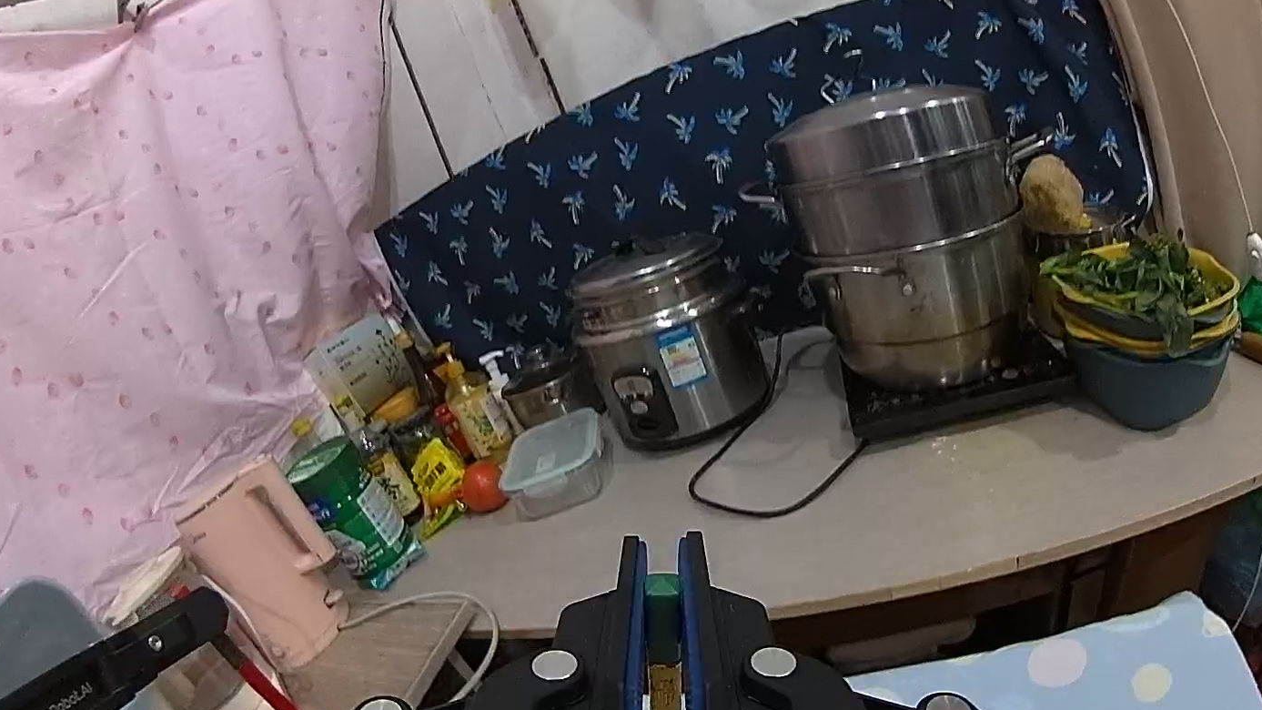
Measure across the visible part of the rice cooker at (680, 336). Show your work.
True size ~ 22.4 cm
Endpoints: (588, 360), (747, 319)
Size in pixels = sqrt((747 - 588)**2 + (360 - 319)**2) = 164 px
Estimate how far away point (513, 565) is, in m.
0.68
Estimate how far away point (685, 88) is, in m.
0.80
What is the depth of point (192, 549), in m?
0.48
